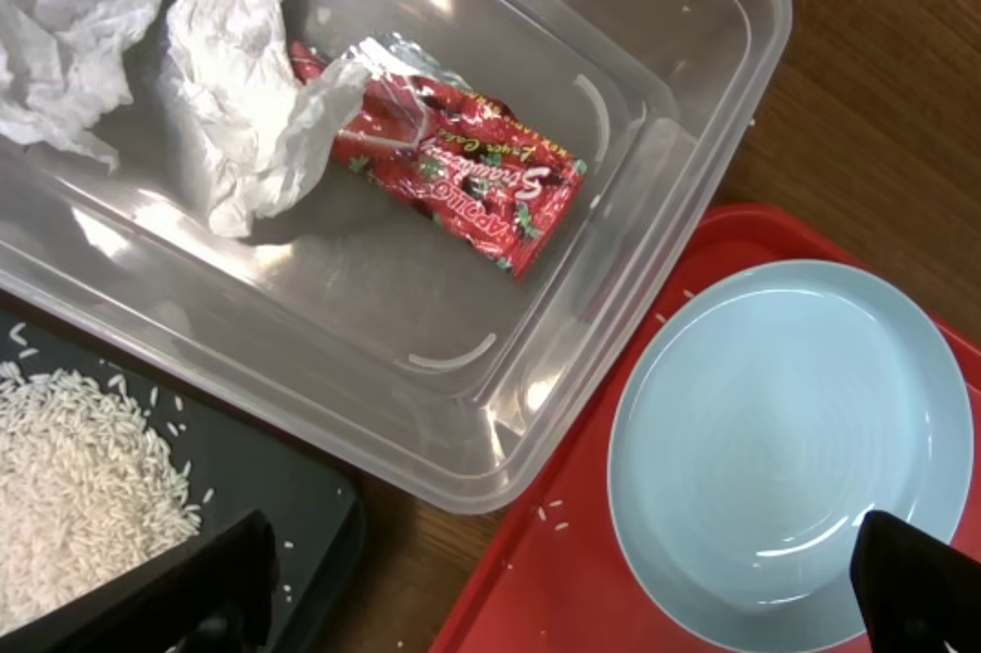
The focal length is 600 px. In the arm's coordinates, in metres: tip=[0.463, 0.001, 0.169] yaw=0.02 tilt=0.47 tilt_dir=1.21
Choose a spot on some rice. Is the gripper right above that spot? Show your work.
Rice: pixel (85, 492)
Spot straight below the gripper: (518, 443)
Gap right in the image ≈ -0.167 m
Gap up in the image ≈ -0.036 m
Image right, in the arm's axes = (cos(yaw), sin(yaw)) = (cos(0.02), sin(0.02)) = (1.000, 0.020)
Image up, in the arm's axes = (-sin(yaw), cos(yaw)) = (-0.020, 1.000)
Move = gap right × image right + gap up × image up = -0.167 × (1.000, 0.020) + (-0.036) × (-0.020, 1.000) = (-0.166, -0.039) m
New position = tip + move = (0.463, 0.001) + (-0.166, -0.039) = (0.297, -0.038) m
Length of the move = √((-0.166)² + (-0.039)²) = 0.171 m
Lined up (within 0.02 m)? 0.171 ≥ 0.02, so no
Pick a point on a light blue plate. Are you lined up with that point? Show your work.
Light blue plate: pixel (794, 420)
Spot straight below the gripper: (518, 443)
Gap right in the image ≈ 0.146 m
Gap up in the image ≈ -0.014 m (as if seen from straight overhead; perspective puts the point's pixel above the landing spot)
Image right, in the arm's axes = (cos(yaw), sin(yaw)) = (cos(0.02), sin(0.02)) = (1.000, 0.020)
Image up, in the arm's axes = (-sin(yaw), cos(yaw)) = (-0.020, 1.000)
Move = gap right × image right + gap up × image up = 0.146 × (1.000, 0.020) + (-0.014) × (-0.020, 1.000) = (0.146, -0.011) m
New position = tip + move = (0.463, 0.001) + (0.146, -0.011) = (0.609, -0.010) m
Length of the move = √(0.146² + (-0.011)²) = 0.146 m
Lined up (within 0.02 m)? 0.146 ≥ 0.02, so no
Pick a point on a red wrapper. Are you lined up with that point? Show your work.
Red wrapper: pixel (435, 140)
Spot straight below the gripper: (518, 443)
Gap right in the image ≈ -0.027 m
Gap up in the image ≈ 0.106 m
Image right, in the arm's axes = (cos(yaw), sin(yaw)) = (cos(0.02), sin(0.02)) = (1.000, 0.020)
Image up, in the arm's axes = (-sin(yaw), cos(yaw)) = (-0.020, 1.000)
Move = gap right × image right + gap up × image up = -0.027 × (1.000, 0.020) + 0.106 × (-0.020, 1.000) = (-0.029, 0.105) m
New position = tip + move = (0.463, 0.001) + (-0.029, 0.105) = (0.434, 0.106) m
Length of the move = √((-0.029)² + 0.105²) = 0.109 m
Lined up (within 0.02 m)? 0.109 ≥ 0.02, so no
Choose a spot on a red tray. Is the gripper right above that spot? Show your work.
Red tray: pixel (554, 604)
Spot straight below the gripper: (518, 443)
Gap right in the image ≈ 0.027 m
Gap up in the image ≈ -0.098 m
Image right, in the arm's axes = (cos(yaw), sin(yaw)) = (cos(0.02), sin(0.02)) = (1.000, 0.020)
Image up, in the arm's axes = (-sin(yaw), cos(yaw)) = (-0.020, 1.000)
Move = gap right × image right + gap up × image up = 0.027 × (1.000, 0.020) + (-0.098) × (-0.020, 1.000) = (0.029, -0.097) m
New position = tip + move = (0.463, 0.001) + (0.029, -0.097) = (0.492, -0.096) m
Length of the move = √(0.029² + (-0.097)²) = 0.101 m
Lined up (within 0.02 m)? 0.101 ≥ 0.02, so no
